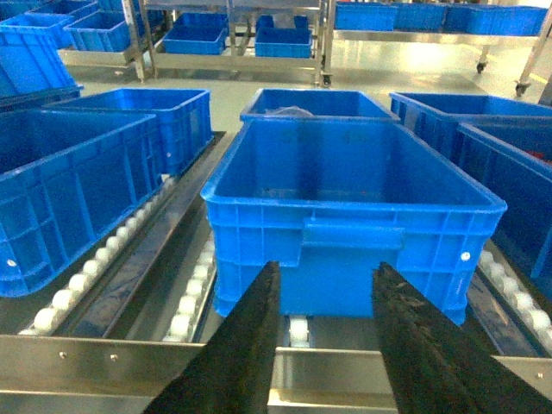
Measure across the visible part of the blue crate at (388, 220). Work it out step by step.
Actual span ≈ 30.3 cm
Edge pixels: (208, 215), (496, 224)
Span in the image = √((496 − 208)² + (224 − 215)²) = 288 px
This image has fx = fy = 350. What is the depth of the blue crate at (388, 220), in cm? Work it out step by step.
Depth = focal length × actual span / span in the image = 350 × 30.3 / 288 = 36.8 cm
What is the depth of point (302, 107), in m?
1.13
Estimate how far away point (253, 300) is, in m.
0.08
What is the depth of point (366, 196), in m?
0.80
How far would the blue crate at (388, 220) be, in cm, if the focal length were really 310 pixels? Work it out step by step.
Depth = focal length × actual span / span in the image = 310 × 30.3 / 288 = 32.6 cm
